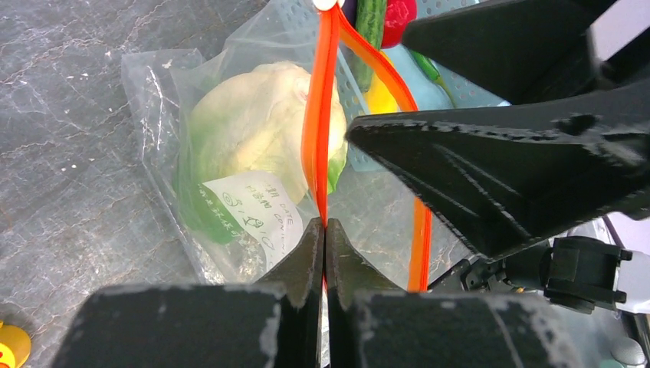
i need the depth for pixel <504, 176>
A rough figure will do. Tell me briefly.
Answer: Roughly 12 cm from the viewpoint.
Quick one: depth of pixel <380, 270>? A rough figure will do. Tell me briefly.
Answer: Roughly 40 cm from the viewpoint.
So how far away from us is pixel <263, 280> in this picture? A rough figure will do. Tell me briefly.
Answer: 8 cm, roughly.
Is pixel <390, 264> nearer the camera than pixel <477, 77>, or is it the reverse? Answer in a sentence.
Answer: Pixel <477, 77> is closer.
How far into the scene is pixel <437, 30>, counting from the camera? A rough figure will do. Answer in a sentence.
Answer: I'd say 18 cm.
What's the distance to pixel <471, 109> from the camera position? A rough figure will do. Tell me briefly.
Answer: Close to 12 cm.
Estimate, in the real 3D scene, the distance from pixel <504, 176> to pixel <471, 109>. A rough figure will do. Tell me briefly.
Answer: Estimated: 3 cm.
